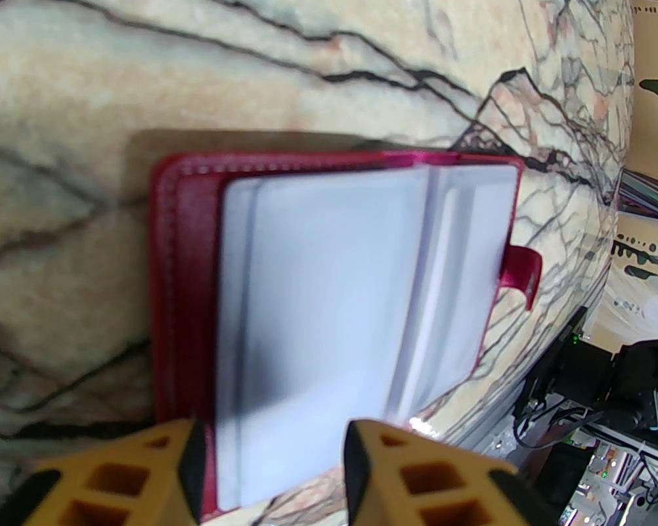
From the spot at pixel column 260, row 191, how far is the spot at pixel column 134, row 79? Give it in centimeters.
3 cm

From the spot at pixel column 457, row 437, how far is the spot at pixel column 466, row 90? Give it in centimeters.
21 cm

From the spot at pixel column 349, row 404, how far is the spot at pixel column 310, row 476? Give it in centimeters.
3 cm

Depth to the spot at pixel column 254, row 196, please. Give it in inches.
3 in

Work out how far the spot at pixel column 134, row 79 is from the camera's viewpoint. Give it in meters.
0.06 m

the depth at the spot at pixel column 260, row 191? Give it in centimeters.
8 cm

